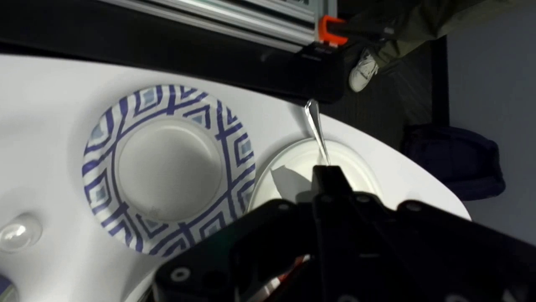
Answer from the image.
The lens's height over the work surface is 12 inches.
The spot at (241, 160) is 1 inch above the work surface.
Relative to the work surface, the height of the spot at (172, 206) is 0 inches.
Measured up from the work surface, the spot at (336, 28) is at 2 inches.
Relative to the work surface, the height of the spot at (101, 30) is 0 inches.
